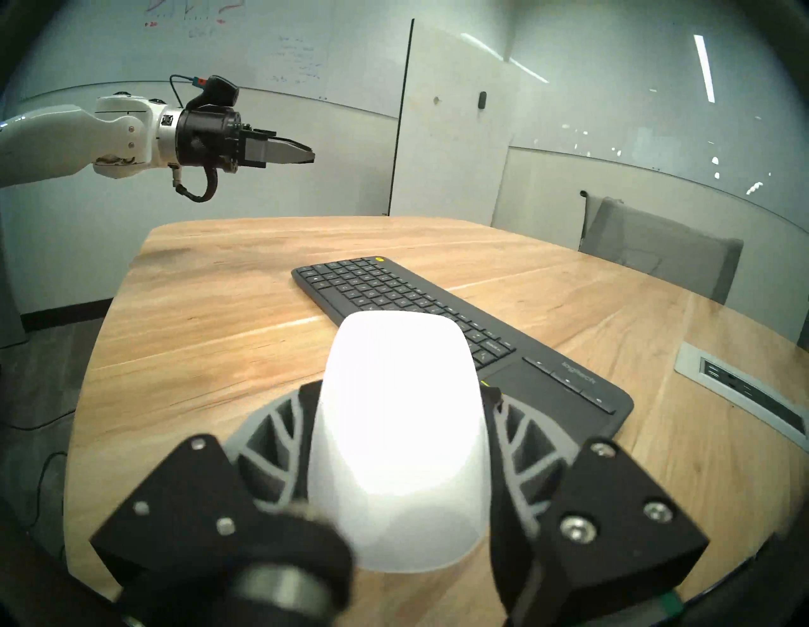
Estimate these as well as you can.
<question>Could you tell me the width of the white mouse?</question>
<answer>5.3 centimetres</answer>
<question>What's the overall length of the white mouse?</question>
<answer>8.9 centimetres</answer>
